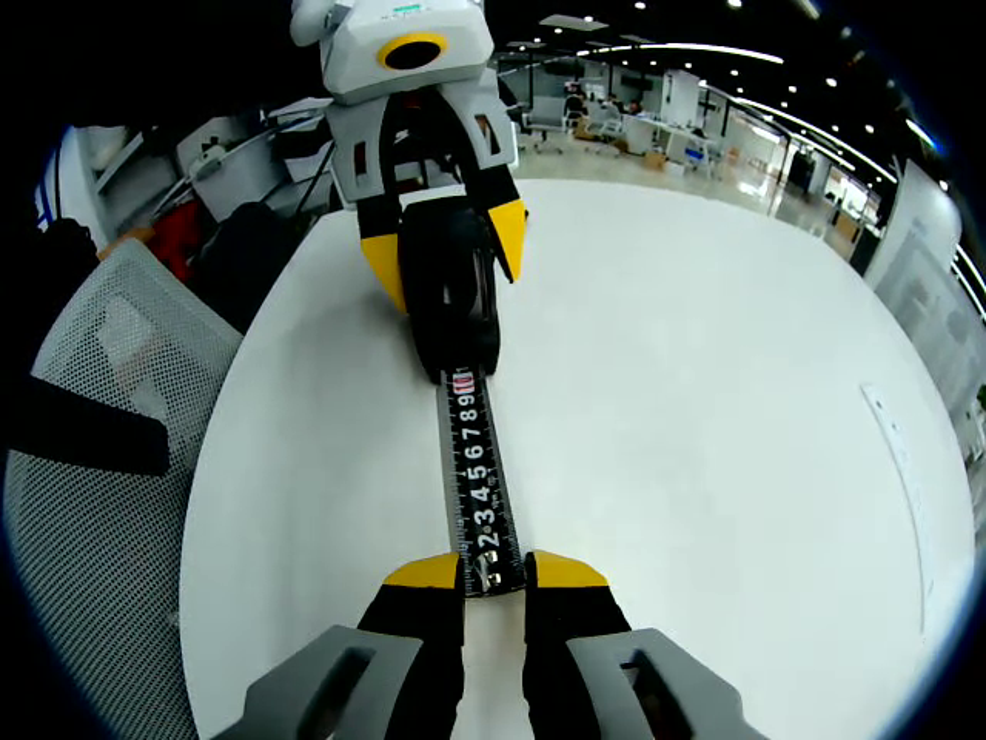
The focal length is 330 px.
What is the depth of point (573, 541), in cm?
13.0
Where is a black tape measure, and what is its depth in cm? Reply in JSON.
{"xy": [481, 517], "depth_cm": 12.8}
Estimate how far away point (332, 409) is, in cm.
18.0
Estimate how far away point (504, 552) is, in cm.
11.7
